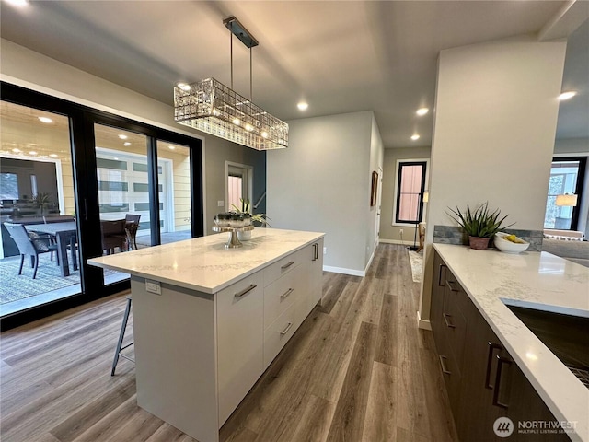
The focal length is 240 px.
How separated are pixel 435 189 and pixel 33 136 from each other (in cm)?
406

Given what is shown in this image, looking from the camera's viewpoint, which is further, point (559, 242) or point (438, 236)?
point (559, 242)

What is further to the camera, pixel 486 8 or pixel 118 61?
pixel 118 61

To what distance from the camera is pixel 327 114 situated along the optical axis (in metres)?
3.97

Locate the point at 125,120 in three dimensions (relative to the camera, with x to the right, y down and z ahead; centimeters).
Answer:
(-219, -130, 311)

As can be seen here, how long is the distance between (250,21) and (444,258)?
2348 millimetres

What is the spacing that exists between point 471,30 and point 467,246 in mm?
1790

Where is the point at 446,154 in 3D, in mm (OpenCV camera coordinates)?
(1417, -621, 2232)

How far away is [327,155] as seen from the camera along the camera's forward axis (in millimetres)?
4062

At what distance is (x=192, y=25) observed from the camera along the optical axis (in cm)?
193

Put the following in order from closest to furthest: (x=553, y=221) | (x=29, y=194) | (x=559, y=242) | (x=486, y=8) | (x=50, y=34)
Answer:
(x=486, y=8), (x=50, y=34), (x=29, y=194), (x=559, y=242), (x=553, y=221)

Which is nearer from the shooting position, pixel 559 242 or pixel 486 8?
pixel 486 8

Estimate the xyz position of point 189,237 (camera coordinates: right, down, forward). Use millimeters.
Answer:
(-1894, 289, 4312)

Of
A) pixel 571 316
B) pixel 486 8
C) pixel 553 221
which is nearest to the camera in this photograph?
pixel 571 316

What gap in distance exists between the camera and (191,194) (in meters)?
4.26

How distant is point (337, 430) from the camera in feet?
4.47

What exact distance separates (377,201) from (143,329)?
5042mm

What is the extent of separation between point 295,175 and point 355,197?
1147 millimetres

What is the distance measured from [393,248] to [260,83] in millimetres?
5140

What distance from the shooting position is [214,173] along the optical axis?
460 centimetres

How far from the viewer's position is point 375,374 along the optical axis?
5.92 feet

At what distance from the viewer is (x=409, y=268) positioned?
176 inches

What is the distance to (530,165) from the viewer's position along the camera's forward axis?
2027mm
